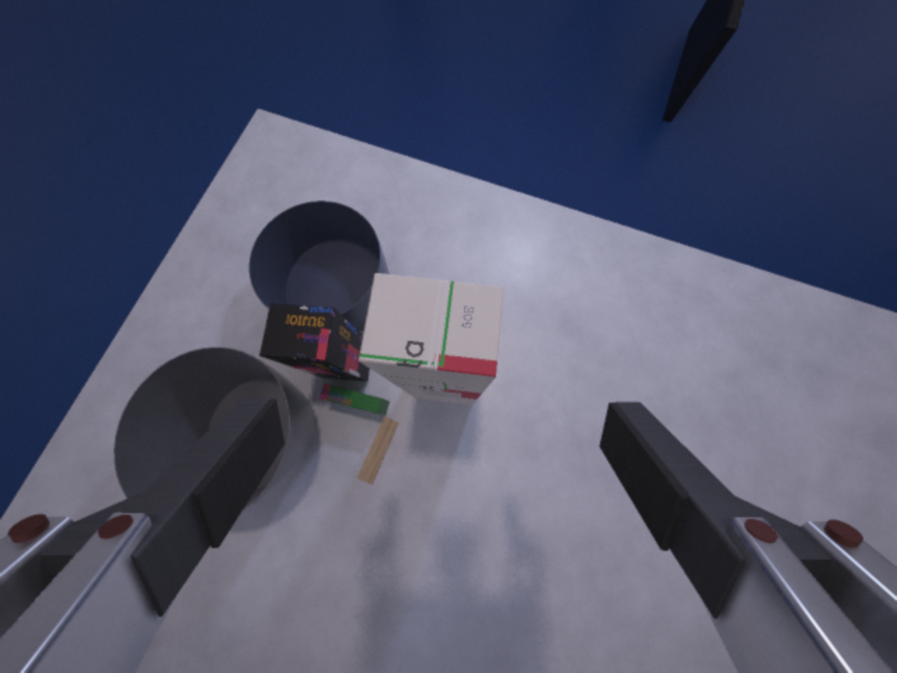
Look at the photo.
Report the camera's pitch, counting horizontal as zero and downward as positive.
roughly 76 degrees
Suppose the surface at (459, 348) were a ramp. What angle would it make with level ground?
roughly 0 degrees
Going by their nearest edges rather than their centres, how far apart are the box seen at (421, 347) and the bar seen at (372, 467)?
roughly 34 mm
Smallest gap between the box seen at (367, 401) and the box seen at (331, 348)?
roughly 10 mm
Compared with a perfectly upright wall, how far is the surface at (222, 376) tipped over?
roughly 11 degrees
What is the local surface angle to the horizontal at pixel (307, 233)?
roughly 87 degrees
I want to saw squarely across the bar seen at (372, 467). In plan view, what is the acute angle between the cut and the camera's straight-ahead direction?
roughly 68 degrees
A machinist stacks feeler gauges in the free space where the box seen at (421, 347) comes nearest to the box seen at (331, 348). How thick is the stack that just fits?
roughly 60 mm
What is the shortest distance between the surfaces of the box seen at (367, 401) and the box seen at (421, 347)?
roughly 31 mm
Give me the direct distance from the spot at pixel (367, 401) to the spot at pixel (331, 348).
roughly 99 mm
